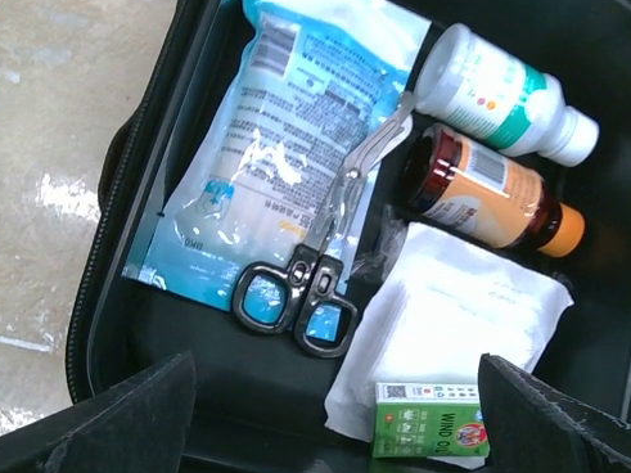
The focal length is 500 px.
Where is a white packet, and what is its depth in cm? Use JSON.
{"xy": [455, 302], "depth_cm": 24.0}
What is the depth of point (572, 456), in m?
0.084
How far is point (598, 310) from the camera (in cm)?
24.8
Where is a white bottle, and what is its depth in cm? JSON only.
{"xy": [473, 86], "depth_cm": 24.4}
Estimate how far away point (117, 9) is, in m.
0.235
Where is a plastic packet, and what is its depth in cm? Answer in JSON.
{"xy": [330, 55], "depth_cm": 24.3}
